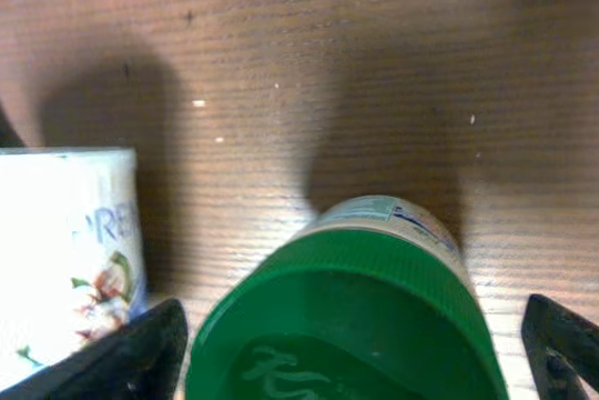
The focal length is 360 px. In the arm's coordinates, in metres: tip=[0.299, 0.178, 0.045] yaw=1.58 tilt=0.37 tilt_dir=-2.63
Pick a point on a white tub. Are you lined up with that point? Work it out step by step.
White tub: pixel (63, 256)
Spot straight below the gripper: (347, 330)
Offset right in the picture ≈ -0.092 m
Offset up in the picture ≈ 0.015 m
Picture right, in the arm's axes = (cos(yaw), sin(yaw)) = (cos(1.58), sin(1.58)) = (-0.009, 1.000)
Picture up, in the arm's axes = (-sin(yaw), cos(yaw)) = (-1.000, -0.009)
Move = offset right × picture right + offset up × picture up = -0.092 × (-0.009, 1.000) + 0.015 × (-1.000, -0.009) = (-0.014, -0.092) m
New position = tip + move = (0.299, 0.178) + (-0.014, -0.092) = (0.285, 0.086) m
Distance to move = √((-0.014)² + (-0.092)²) = 0.093 m
Lined up (within 0.02 m)? 0.093 ≥ 0.02, so no
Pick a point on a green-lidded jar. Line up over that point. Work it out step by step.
Green-lidded jar: pixel (352, 311)
Spot straight below the gripper: (347, 330)
Offset right in the picture ≈ 0.007 m
Offset up in the picture ≈ 0.018 m
Picture right, in the arm's axes = (cos(yaw), sin(yaw)) = (cos(1.58), sin(1.58)) = (-0.009, 1.000)
Picture up, in the arm's axes = (-sin(yaw), cos(yaw)) = (-1.000, -0.009)
Move = offset right × picture right + offset up × picture up = 0.007 × (-0.009, 1.000) + 0.018 × (-1.000, -0.009) = (-0.018, 0.007) m
New position = tip + move = (0.299, 0.178) + (-0.018, 0.007) = (0.281, 0.185) m
Distance to move = √((-0.018)² + 0.007²) = 0.019 m
Lined up before moving (within 0.02 m)? 0.019 < 0.02, so yes
